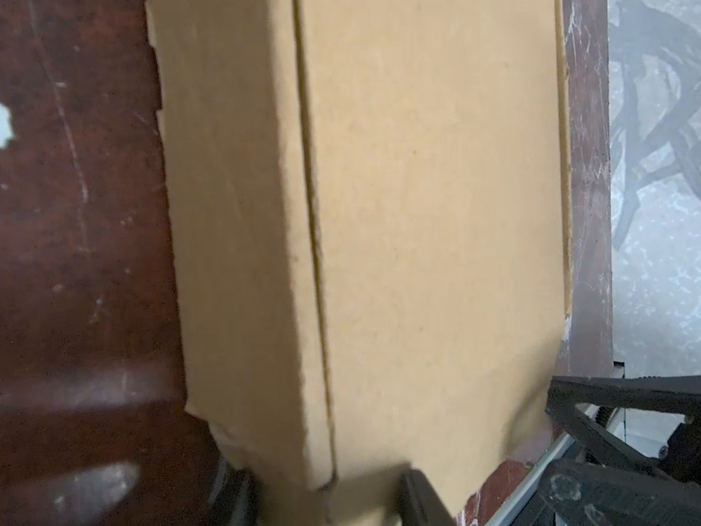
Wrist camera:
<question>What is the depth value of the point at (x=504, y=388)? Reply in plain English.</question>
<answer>The point at (x=504, y=388) sits about 14.0cm away.</answer>
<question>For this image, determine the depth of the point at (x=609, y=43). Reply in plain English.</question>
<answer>55.2cm from the camera.</answer>
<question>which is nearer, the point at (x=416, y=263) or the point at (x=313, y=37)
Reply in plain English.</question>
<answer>The point at (x=313, y=37) is the nearer one.</answer>
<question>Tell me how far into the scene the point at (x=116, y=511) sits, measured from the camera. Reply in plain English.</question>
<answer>I'd estimate 8.9cm.</answer>
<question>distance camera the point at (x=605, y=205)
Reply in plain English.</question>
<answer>Around 48.9cm.</answer>
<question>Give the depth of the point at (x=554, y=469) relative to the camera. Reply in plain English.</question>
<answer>I'd say 14.1cm.</answer>
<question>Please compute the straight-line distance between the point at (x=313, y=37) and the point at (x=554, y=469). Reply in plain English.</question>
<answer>I get 14.8cm.</answer>
